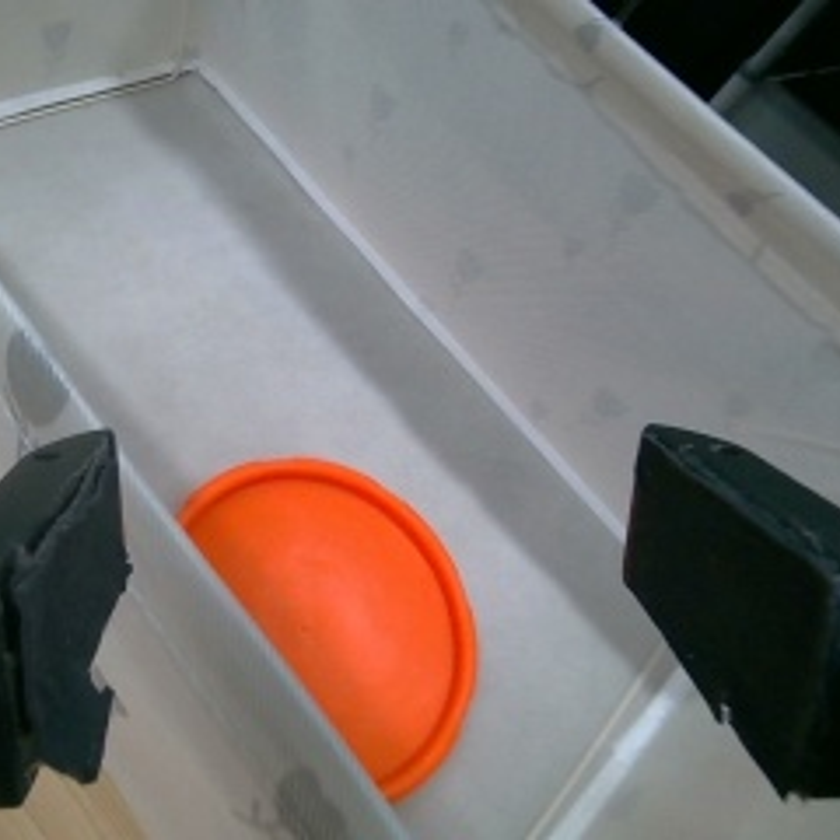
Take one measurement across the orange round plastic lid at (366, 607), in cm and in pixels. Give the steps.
Real size ≈ 14.5 cm
Edge pixels: (259, 464), (461, 732)
Apparent size = √((461 − 259)² + (732 − 464)²) = 336 px
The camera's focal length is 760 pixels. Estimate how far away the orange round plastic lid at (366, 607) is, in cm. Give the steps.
Depth = focal length × real size ÷ apparent size = 760 × 14.5 ÷ 336 = 32.8 cm
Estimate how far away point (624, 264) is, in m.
0.342
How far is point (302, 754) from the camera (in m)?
0.129
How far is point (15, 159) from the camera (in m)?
0.408
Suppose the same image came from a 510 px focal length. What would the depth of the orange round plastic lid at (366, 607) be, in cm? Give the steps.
Depth = focal length × real size ÷ apparent size = 510 × 14.5 ÷ 336 = 22.0 cm
